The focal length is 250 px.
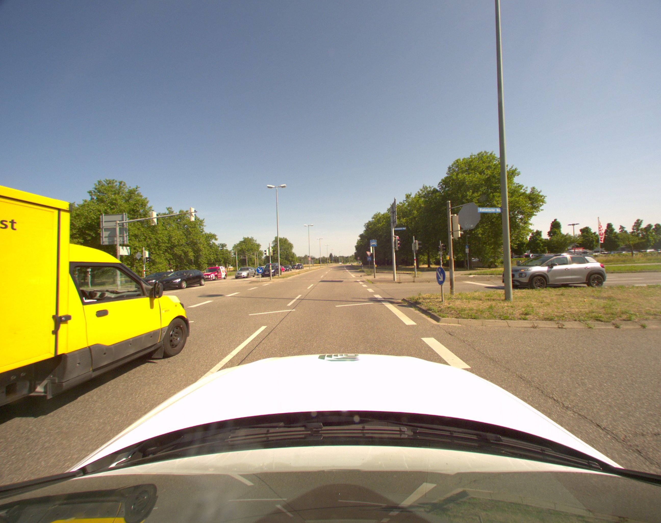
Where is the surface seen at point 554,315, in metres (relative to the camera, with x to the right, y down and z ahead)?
(5.14, 1.28, 5.79)

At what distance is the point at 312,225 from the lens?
57.0 metres

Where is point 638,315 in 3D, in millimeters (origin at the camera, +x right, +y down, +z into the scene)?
(6783, 1224, 5520)

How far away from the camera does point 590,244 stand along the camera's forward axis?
224 ft

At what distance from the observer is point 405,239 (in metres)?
49.8

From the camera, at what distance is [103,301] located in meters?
3.15

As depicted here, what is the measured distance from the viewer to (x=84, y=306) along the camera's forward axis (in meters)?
2.86

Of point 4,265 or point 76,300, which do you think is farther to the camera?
point 76,300

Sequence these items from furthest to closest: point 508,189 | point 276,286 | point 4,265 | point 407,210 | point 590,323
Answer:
point 407,210
point 276,286
point 508,189
point 590,323
point 4,265

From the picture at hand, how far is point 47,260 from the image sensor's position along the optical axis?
8.25 feet

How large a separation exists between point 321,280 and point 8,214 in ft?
66.8

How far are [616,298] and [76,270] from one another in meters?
12.5

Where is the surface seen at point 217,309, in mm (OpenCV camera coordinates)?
(-4161, 1716, 8722)

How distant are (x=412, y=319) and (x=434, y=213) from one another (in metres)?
30.6

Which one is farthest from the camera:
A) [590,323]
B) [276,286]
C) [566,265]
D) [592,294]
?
[276,286]

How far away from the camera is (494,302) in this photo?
7449 millimetres

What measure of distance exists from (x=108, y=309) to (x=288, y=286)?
13.7m

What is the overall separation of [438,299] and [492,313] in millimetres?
2126

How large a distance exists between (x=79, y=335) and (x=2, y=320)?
2.38ft

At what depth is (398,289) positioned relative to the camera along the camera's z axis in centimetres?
1305

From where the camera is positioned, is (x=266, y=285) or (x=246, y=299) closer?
(x=246, y=299)

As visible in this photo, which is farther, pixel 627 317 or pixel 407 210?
pixel 407 210

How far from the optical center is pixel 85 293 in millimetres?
3359
